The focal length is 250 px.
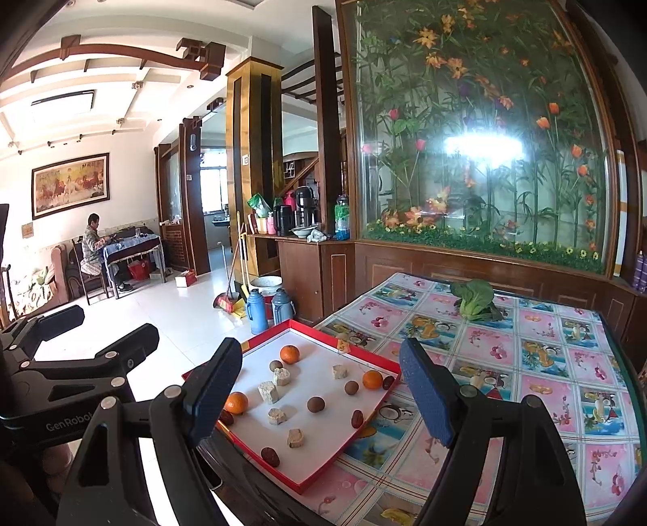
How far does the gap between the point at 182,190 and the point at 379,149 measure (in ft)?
9.784

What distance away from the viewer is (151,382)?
1.232 metres

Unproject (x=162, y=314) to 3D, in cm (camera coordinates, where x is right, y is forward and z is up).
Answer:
(-162.3, 215.8, -42.3)

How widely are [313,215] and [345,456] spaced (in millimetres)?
1842

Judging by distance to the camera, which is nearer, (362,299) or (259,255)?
(362,299)

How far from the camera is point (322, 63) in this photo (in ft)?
4.557

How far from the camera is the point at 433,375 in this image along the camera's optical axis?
8.8cm

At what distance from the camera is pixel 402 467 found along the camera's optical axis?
214 mm

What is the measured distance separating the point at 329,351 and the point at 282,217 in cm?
150.5

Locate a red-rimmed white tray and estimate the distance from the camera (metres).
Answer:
[307,482], 0.192 metres

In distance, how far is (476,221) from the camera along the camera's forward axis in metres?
1.214

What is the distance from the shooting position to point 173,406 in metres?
0.065

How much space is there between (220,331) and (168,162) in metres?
3.707

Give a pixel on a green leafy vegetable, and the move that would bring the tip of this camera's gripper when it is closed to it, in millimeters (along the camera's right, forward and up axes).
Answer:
(475, 302), offset (368, 381, -31)

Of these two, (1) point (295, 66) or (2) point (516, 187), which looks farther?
(1) point (295, 66)

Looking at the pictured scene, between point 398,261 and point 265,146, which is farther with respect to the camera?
point 265,146

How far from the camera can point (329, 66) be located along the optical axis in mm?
1437

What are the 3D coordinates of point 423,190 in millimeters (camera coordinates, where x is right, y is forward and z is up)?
(616, 1347, 499)

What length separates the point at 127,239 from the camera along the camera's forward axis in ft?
9.276
